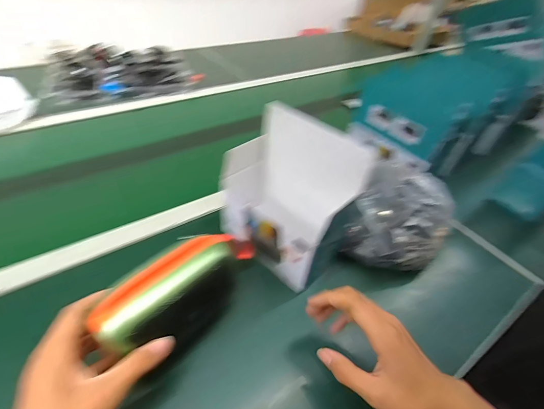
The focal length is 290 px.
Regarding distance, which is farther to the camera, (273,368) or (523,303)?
(523,303)

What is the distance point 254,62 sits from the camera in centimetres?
208.7

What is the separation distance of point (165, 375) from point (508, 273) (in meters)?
0.570

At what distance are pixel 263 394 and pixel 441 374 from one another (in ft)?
0.792

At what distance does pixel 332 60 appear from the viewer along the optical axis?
68.83 inches

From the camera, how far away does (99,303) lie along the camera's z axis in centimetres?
27.7

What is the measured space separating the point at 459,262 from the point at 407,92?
2.368ft

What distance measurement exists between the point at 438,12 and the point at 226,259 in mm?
1691

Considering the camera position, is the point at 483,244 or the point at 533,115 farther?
the point at 533,115

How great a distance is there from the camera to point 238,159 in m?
0.483

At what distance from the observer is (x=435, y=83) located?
88.9 cm

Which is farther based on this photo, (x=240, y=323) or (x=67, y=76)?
(x=67, y=76)

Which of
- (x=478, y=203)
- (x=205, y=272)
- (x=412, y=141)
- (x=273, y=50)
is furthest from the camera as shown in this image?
(x=273, y=50)

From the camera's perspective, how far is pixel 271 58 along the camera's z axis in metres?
2.017

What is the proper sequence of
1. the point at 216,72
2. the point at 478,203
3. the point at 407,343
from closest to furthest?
the point at 407,343 < the point at 478,203 < the point at 216,72

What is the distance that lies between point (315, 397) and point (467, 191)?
0.649 m

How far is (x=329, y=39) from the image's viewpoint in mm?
1676

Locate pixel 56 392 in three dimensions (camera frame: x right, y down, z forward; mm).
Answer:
(-172, 150, 229)

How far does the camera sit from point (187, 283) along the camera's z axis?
1.010 feet

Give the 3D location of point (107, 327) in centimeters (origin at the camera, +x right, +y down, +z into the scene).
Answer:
(-15.1, 11.3, 26.4)

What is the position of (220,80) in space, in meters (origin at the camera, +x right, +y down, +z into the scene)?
(-0.234, -0.557, 1.313)

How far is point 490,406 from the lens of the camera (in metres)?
0.287

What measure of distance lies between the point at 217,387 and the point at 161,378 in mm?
79
